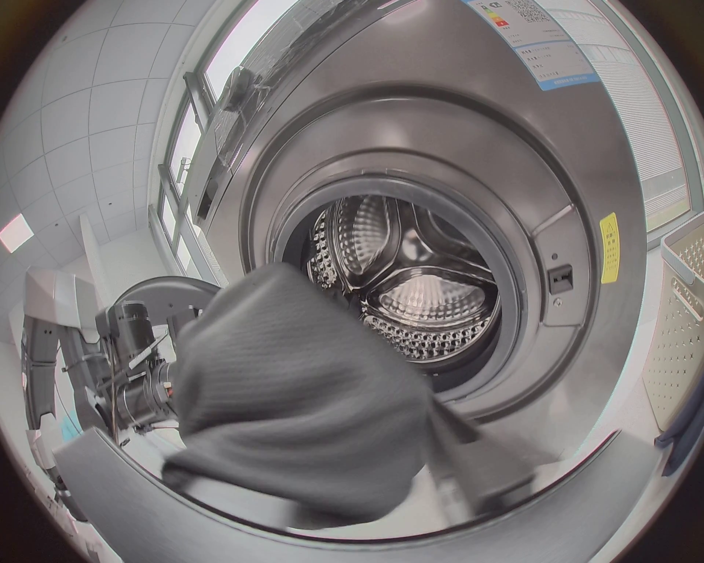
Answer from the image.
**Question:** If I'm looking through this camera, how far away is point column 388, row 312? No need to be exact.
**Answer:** Point column 388, row 312 sits about 0.57 m away.

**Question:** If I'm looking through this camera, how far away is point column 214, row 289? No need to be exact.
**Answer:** Point column 214, row 289 sits about 0.29 m away.

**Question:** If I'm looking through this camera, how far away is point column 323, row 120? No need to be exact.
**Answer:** Point column 323, row 120 sits about 0.14 m away.

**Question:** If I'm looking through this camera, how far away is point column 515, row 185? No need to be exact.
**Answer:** Point column 515, row 185 sits about 0.10 m away.

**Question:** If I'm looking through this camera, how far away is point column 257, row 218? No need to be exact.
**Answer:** Point column 257, row 218 sits about 0.24 m away.

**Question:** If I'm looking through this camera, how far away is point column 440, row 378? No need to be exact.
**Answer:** Point column 440, row 378 sits about 0.25 m away.

